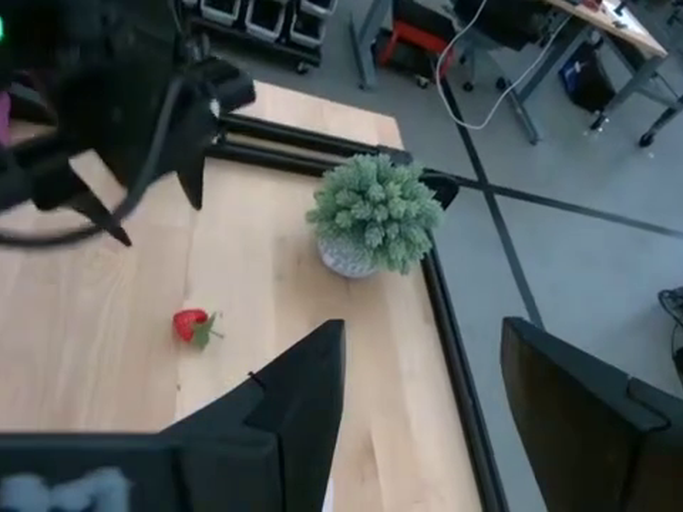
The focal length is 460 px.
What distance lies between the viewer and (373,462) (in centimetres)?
45.3

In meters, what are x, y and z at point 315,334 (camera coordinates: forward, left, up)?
(0.096, 0.005, -0.016)

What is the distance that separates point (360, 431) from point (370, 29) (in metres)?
2.547

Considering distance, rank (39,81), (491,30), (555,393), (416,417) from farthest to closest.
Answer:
(491,30)
(416,417)
(39,81)
(555,393)

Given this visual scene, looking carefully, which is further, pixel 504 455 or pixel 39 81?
pixel 504 455

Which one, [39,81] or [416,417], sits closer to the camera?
[39,81]

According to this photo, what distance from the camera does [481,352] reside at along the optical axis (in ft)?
5.656

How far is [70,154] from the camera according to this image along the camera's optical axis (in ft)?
0.913

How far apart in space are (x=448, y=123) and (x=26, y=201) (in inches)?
102.19

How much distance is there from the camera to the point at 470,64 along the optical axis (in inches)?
118.18

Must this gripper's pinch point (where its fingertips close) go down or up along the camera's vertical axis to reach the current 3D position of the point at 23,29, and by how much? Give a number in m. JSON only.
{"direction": "up", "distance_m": 0.115}

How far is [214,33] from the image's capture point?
2.164 m

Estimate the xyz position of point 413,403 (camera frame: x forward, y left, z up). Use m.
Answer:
(0.507, -0.081, -0.164)

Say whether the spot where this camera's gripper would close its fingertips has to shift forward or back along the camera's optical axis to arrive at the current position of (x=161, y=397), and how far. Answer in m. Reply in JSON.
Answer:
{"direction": "forward", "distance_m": 0.312}

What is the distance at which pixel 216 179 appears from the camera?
590 mm

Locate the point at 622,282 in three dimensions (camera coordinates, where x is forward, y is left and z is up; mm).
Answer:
(2357, -1520, -142)

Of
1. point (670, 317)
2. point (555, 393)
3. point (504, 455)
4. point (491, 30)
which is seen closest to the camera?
point (555, 393)

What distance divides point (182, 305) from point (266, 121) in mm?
302

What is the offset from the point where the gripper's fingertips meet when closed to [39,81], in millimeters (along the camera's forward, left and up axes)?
(146, 178, 111)

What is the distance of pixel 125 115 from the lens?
0.251m

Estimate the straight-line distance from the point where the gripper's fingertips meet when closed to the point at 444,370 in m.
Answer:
0.468

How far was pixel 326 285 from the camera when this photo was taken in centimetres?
55.7

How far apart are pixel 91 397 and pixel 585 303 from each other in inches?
87.85

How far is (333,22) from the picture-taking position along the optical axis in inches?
109.69

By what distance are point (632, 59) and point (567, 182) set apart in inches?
48.89

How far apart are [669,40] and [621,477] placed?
3.813 meters
